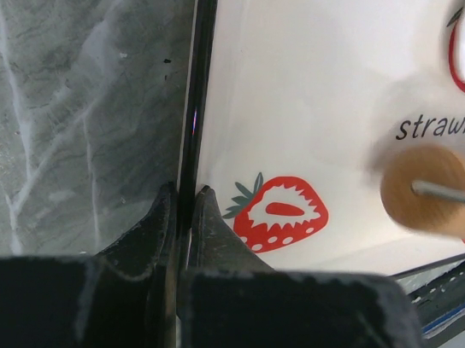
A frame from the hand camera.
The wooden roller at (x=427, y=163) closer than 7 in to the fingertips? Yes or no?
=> yes
